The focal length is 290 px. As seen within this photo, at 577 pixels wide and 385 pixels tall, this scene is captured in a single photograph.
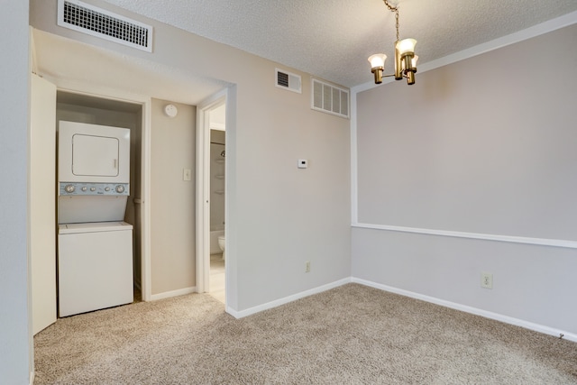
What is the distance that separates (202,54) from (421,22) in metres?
1.70

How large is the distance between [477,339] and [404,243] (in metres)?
1.09

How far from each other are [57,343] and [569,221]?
12.4ft

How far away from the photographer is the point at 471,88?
255cm

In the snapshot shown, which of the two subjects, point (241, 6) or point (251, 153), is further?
point (251, 153)

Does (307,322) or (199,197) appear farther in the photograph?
(199,197)

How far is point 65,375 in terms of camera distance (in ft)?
5.53

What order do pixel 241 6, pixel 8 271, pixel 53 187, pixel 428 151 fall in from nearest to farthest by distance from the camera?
1. pixel 8 271
2. pixel 241 6
3. pixel 53 187
4. pixel 428 151

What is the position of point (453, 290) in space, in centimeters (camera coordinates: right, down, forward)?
(153, 92, 267)

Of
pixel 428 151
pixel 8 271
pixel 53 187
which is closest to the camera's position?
pixel 8 271

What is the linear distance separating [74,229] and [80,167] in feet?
1.84

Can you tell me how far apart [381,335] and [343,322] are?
1.11 ft

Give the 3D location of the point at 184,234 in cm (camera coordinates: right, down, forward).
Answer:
(-115, 47, 315)

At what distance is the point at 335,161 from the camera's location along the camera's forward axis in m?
3.34

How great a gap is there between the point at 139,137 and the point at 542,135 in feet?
12.3

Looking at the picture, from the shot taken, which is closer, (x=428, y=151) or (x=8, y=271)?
(x=8, y=271)

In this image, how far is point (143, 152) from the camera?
9.46ft

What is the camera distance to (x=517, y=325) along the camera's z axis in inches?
90.1

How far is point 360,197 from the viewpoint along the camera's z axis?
3436mm

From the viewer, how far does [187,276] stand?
3160mm

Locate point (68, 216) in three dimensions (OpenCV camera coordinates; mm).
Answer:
(-2082, 231, 2713)

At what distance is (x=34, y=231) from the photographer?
2105 mm

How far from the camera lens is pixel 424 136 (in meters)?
2.87
